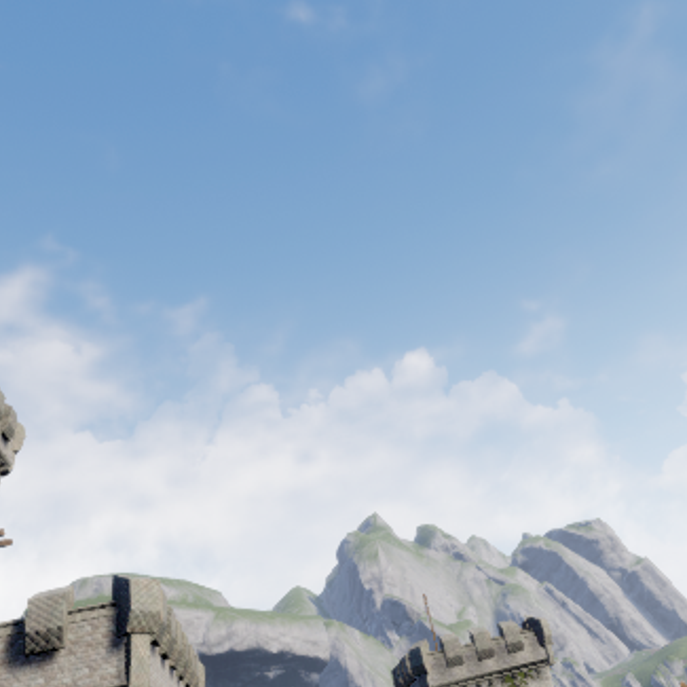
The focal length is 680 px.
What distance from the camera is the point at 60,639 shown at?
90.9ft

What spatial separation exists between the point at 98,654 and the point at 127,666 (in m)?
1.24

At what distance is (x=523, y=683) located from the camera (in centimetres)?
5889

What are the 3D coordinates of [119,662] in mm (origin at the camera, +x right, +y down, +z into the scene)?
(-8139, 11122, 27790)

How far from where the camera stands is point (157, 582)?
29.4m

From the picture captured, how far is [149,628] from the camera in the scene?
28572 millimetres

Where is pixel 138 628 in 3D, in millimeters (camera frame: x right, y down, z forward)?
(-7638, 10165, 28236)

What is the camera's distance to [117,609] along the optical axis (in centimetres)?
2856

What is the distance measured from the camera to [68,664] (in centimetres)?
2766

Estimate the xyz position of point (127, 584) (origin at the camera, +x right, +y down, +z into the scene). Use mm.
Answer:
(-8242, 8742, 28619)

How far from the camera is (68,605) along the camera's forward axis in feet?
93.8

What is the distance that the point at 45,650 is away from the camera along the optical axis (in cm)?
2758

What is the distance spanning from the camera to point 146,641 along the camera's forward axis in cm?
2843
